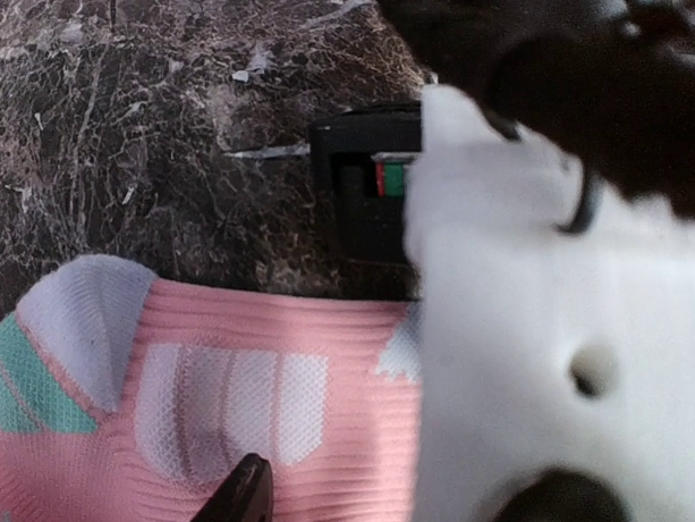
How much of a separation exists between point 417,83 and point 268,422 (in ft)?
0.437

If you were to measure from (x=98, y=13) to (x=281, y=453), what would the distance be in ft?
0.577

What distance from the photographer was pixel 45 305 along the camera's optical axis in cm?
9.1

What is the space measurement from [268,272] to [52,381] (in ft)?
0.255

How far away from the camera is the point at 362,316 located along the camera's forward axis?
0.118 m

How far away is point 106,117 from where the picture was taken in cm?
11.0

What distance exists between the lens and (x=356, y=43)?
0.137 metres

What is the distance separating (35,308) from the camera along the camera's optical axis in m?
0.090

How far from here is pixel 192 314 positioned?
0.108 m

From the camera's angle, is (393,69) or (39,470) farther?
(393,69)

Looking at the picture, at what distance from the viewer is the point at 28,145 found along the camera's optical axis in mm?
102

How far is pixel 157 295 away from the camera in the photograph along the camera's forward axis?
107 millimetres

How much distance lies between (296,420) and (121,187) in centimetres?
9.2

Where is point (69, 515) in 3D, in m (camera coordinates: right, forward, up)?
(-0.090, 0.085, -0.083)

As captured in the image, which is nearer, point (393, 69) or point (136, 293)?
point (136, 293)

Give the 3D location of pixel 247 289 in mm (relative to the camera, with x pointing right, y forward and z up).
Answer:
(-31, 119, -9)

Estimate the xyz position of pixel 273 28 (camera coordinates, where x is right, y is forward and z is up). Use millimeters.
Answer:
(-28, 129, 89)

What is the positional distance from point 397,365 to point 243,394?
0.048m

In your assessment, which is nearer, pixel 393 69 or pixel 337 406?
pixel 337 406

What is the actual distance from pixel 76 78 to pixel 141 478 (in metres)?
0.139

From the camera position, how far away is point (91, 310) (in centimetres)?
9.7
